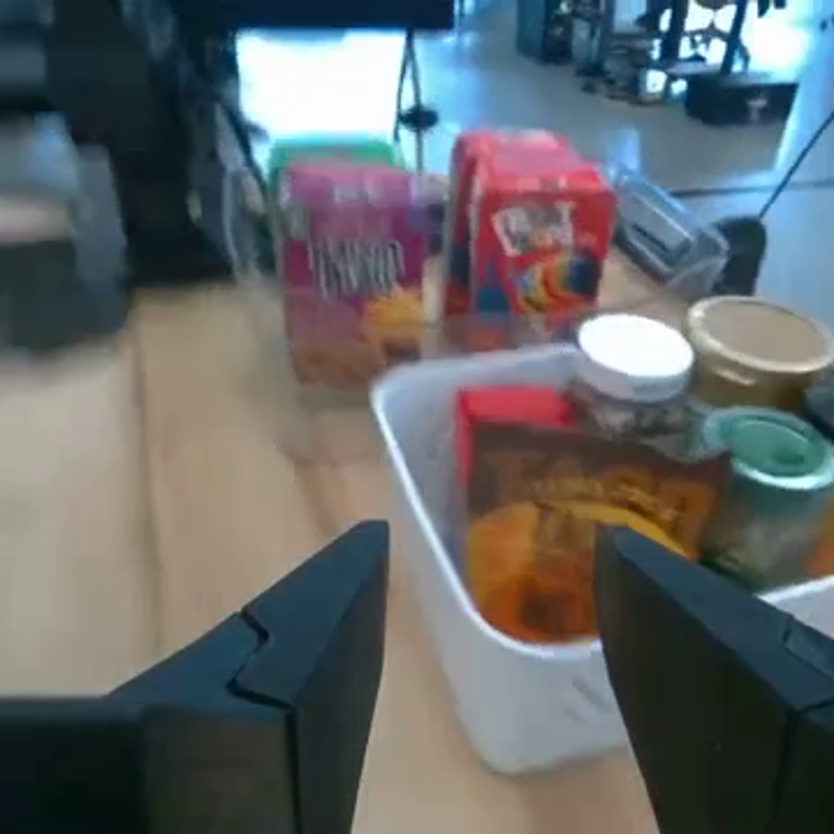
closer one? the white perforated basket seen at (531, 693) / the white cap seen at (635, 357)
The white perforated basket, it seems.
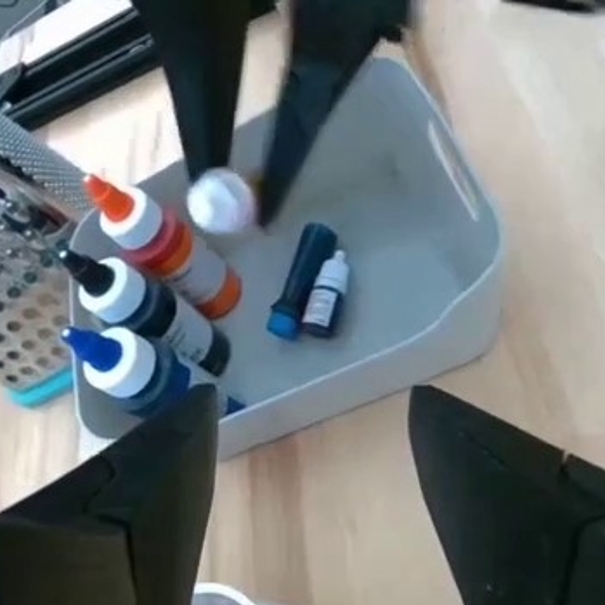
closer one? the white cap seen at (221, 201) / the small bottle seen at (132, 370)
The white cap, it seems.
